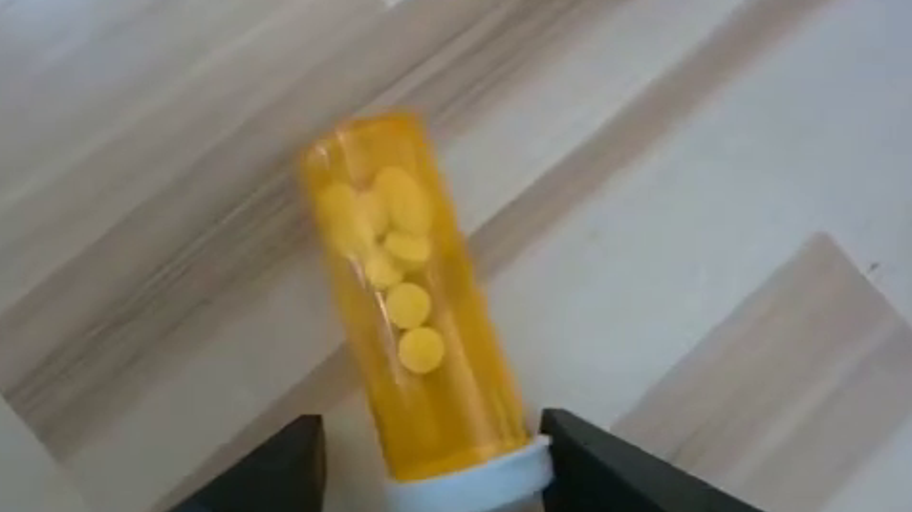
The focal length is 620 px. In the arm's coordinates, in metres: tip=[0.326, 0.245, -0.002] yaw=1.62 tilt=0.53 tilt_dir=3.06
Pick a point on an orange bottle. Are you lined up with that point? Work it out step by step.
Orange bottle: pixel (419, 346)
Spot straight below the gripper: (433, 437)
Error right in the picture ≈ -0.005 m
Error up in the picture ≈ 0.014 m
Picture right, in the arm's axes = (cos(yaw), sin(yaw)) = (cos(1.62), sin(1.62)) = (-0.049, 0.999)
Picture up, in the arm's axes = (-sin(yaw), cos(yaw)) = (-0.999, -0.049)
Move = error right · picture right + error up · picture up = -0.005 · (-0.049, 0.999) + 0.014 · (-0.999, -0.049) = (-0.014, -0.006) m
New position = tip + move = (0.326, 0.245) + (-0.014, -0.006) = (0.312, 0.239) m
Distance to move = √((-0.014)² + (-0.006)²) = 0.015 m
Lined up (within 0.02 m)? 0.015 < 0.02, so yes
